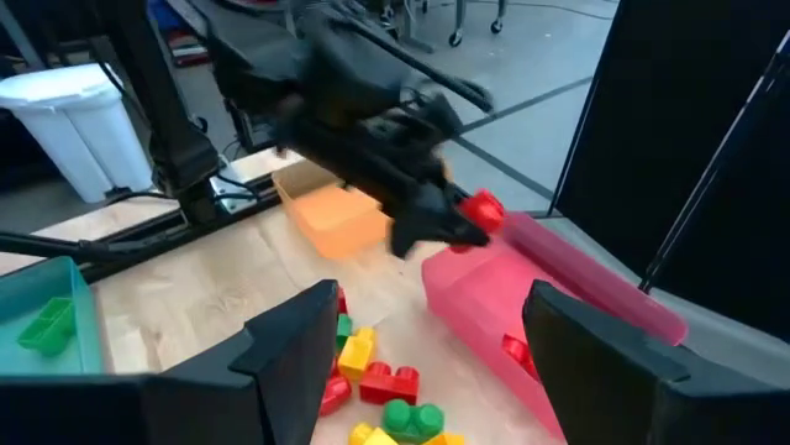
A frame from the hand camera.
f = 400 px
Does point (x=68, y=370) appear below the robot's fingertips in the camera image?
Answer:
Yes.
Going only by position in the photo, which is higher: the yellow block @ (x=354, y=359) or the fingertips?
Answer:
The fingertips.
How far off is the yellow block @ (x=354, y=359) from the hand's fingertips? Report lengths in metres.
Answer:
0.368 m.
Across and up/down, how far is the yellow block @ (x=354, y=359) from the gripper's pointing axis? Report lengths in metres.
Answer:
0.058 m to the left; 0.242 m down.
